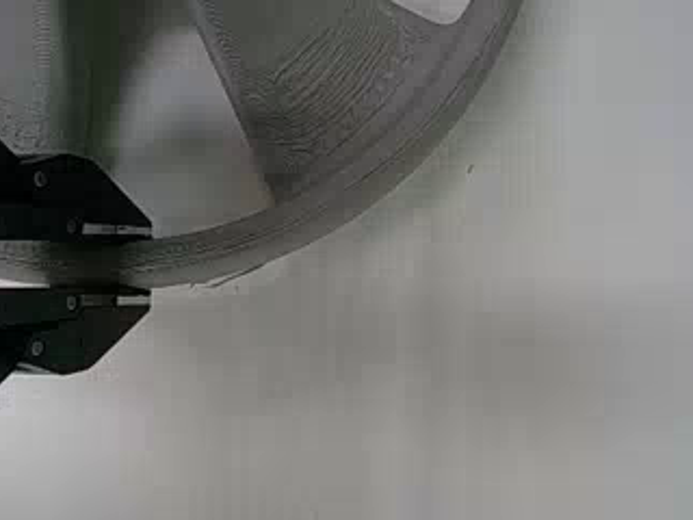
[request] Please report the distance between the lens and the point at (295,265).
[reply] 193 mm
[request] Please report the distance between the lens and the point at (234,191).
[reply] 182 mm
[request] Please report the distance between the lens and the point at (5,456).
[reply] 182 mm
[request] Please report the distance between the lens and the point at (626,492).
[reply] 203 mm
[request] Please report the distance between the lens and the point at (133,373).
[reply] 187 mm
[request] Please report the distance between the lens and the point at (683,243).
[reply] 207 mm
